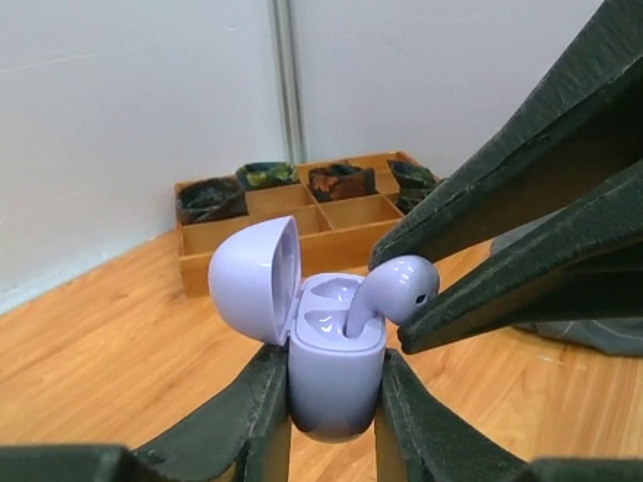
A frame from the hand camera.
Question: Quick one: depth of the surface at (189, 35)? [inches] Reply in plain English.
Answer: From where the picture was taken, the surface at (189, 35) is about 32.3 in away.

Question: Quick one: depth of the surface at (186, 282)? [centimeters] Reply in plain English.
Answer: In this image, the depth of the surface at (186, 282) is roughly 62.0 cm.

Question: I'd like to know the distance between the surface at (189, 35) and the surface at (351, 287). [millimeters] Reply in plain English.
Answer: In the real scene, the surface at (189, 35) and the surface at (351, 287) are separated by 771 mm, point to point.

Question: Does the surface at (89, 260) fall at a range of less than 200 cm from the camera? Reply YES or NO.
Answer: YES

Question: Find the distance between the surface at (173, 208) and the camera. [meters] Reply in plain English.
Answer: The estimated depth of the surface at (173, 208) from the camera is 0.850 m.

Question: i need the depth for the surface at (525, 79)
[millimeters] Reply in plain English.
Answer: From the lens, the surface at (525, 79) is about 767 mm away.

